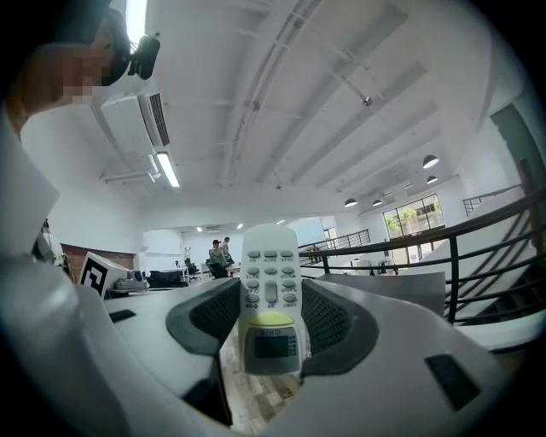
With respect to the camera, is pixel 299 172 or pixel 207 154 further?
pixel 299 172

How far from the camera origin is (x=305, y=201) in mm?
5581

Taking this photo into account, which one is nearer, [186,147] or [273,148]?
[186,147]

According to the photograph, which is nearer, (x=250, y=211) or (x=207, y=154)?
(x=207, y=154)

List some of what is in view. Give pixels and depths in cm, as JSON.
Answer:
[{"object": "remote control", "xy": [270, 286], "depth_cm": 9.6}]

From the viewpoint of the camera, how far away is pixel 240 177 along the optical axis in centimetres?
423.5

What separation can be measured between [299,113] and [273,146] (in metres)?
1.138

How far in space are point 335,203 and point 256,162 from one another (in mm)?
4699

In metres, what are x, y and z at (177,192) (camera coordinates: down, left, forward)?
(-0.842, 3.155, 3.697)

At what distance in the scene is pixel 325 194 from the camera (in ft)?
20.146

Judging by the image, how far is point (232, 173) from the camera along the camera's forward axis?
3631 mm

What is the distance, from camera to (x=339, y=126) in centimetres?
276.8

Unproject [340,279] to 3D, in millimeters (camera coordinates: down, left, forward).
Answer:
(635, -710, 1151)

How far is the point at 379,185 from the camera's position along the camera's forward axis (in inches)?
218.77

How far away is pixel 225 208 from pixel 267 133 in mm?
2698

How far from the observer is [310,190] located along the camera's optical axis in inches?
228.36

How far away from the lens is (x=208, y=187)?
4140 millimetres

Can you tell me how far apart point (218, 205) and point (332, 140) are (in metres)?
4.158
